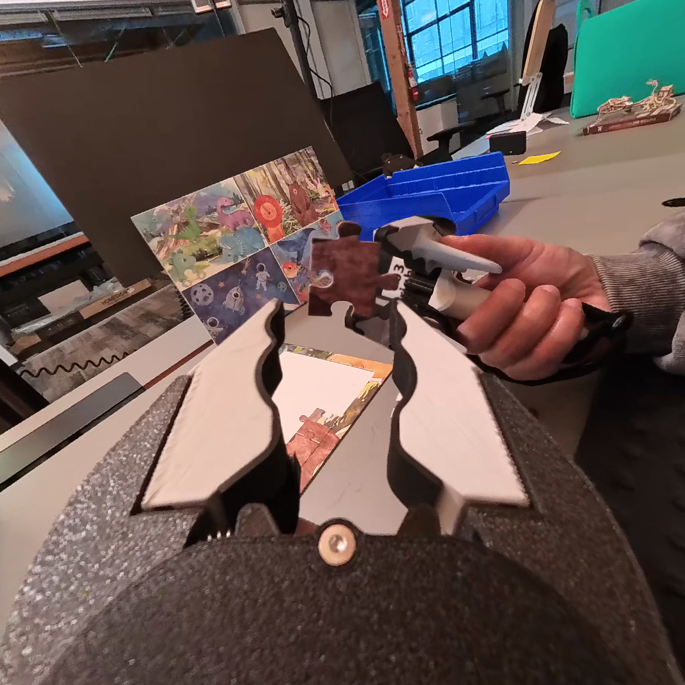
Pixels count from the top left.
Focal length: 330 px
1. Depth to the blue bin seen at (x=428, y=198), please.
(1) 498 millimeters
(2) 293 millimeters
(3) 173 millimeters
(4) 102 millimeters
1
2. Depth to the black panel seen at (x=143, y=155), please.
(1) 213 millimeters
(2) 989 millimeters
(3) 459 millimeters
3
3. Depth to the surface at (x=612, y=192), please.
(1) 4945 millimeters
(2) 1130 millimeters
(3) 2364 millimeters
(4) 540 millimeters
4
4. Depth to the surface at (x=423, y=325), please.
(1) 232 millimeters
(2) 114 millimeters
2
5. Depth to the puzzle board seen at (x=323, y=383), please.
(1) 233 millimeters
(2) 368 millimeters
2
6. Depth to the surface at (x=260, y=167), please.
(1) 1058 millimeters
(2) 4869 millimeters
(3) 2269 millimeters
(4) 493 millimeters
4
